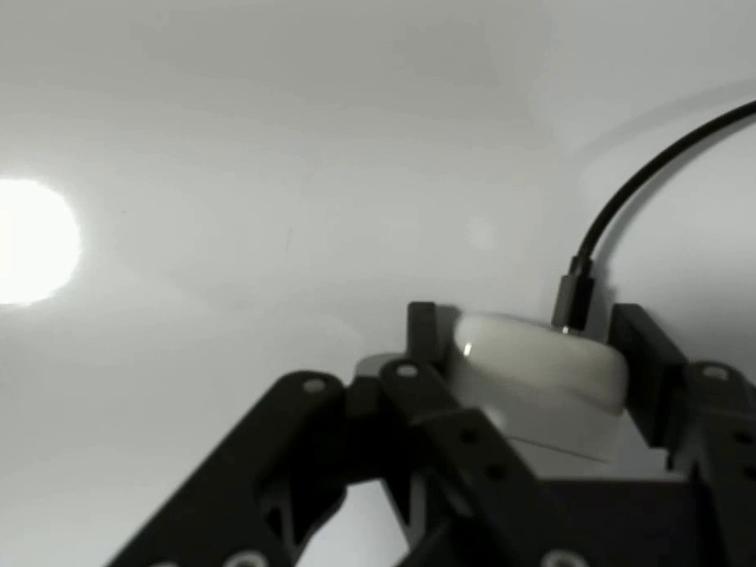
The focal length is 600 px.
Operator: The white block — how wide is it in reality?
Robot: 0.029 m
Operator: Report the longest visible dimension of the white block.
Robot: 0.044 m
